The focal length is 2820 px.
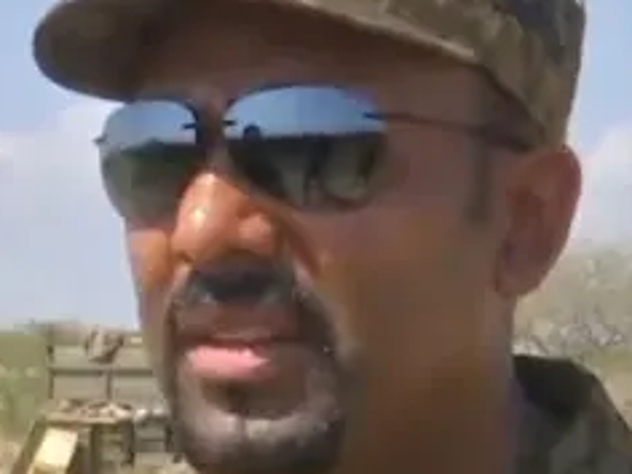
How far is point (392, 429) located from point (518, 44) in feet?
1.10

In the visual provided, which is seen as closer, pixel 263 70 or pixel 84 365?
pixel 263 70

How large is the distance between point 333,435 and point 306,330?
0.28 ft

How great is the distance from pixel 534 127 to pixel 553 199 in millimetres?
74

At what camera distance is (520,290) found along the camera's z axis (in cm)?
244

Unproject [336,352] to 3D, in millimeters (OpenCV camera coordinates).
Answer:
(16, 92, 2258)

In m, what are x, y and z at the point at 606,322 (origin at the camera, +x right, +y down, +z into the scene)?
(3.60, 1.06, 35.10)

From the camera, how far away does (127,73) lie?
2.46 metres

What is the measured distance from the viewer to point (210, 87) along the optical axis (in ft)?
7.59

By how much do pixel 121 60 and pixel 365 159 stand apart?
0.28 m

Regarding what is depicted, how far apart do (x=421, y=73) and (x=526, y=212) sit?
6.8 inches

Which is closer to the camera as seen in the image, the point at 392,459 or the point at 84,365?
the point at 392,459

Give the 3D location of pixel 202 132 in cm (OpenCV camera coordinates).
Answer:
(-9, -8, 228)

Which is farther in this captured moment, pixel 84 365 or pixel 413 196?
pixel 84 365

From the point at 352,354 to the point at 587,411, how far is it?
354mm

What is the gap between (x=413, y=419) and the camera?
233 cm

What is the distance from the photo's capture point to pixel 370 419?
2.29 m

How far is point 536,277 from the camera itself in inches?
96.0

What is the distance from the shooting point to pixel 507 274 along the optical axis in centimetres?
240

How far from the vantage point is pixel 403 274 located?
2282 mm

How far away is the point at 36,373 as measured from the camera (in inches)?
1523
